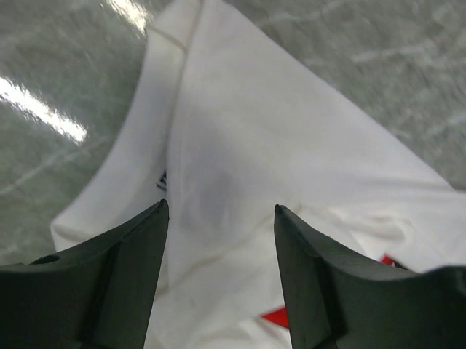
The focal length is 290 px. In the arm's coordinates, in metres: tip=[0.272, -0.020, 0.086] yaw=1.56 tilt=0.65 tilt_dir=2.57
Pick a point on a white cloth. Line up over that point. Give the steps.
White cloth: at (259, 136)
Spot straight below the gripper: (189, 170)
Error right in the image ≈ 0.056 m
Error up in the image ≈ 0.022 m
Image right, in the arm's axes = (cos(yaw), sin(yaw)) = (cos(1.56), sin(1.56)) = (0.011, 1.000)
Image up, in the arm's axes = (-sin(yaw), cos(yaw)) = (-1.000, 0.011)
Move = error right * image right + error up * image up = 0.056 * (0.011, 1.000) + 0.022 * (-1.000, 0.011) = (-0.021, 0.056) m
Target = tip + move = (0.272, -0.020) + (-0.021, 0.056) = (0.251, 0.036) m
Distance to move = sqrt((-0.021)^2 + 0.056^2) = 0.060 m
Lined up before moving (within 0.02 m)? 0.060 >= 0.02, so no
